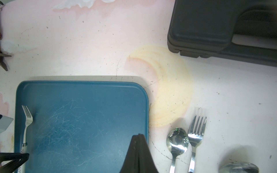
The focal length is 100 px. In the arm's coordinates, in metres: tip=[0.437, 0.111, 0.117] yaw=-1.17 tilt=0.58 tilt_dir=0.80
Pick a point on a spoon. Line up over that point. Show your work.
Spoon: pixel (177, 141)
Going straight down, the gripper lands at: (150, 116)
Offset right in the picture ≈ 0.047 m
Offset up in the picture ≈ -0.030 m
Picture right, in the arm's axes = (cos(yaw), sin(yaw)) = (cos(-1.17), sin(-1.17)) = (0.390, -0.921)
Picture up, in the arm's axes = (-sin(yaw), cos(yaw)) = (0.921, 0.390)
Move = offset right × picture right + offset up × picture up = 0.047 × (0.390, -0.921) + (-0.030) × (0.921, 0.390) = (-0.009, -0.055) m
Goal = tip + move = (0.437, 0.111) + (-0.009, -0.055) = (0.428, 0.056) m
Distance to move = √((-0.009)² + (-0.055)²) = 0.056 m
Lined up already (within 0.02 m)? 0.056 ≥ 0.02, so no
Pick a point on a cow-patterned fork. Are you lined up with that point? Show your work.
Cow-patterned fork: pixel (196, 132)
Going straight down, the gripper lands at: (150, 116)
Offset right in the picture ≈ 0.081 m
Offset up in the picture ≈ -0.019 m
Picture right, in the arm's axes = (cos(yaw), sin(yaw)) = (cos(-1.17), sin(-1.17)) = (0.390, -0.921)
Picture up, in the arm's axes = (-sin(yaw), cos(yaw)) = (0.921, 0.390)
Move = offset right × picture right + offset up × picture up = 0.081 × (0.390, -0.921) + (-0.019) × (0.921, 0.390) = (0.014, -0.082) m
Goal = tip + move = (0.437, 0.111) + (0.014, -0.082) = (0.451, 0.029) m
Distance to move = √(0.014² + (-0.082)²) = 0.083 m
Lined up (within 0.02 m)? 0.083 ≥ 0.02, so no
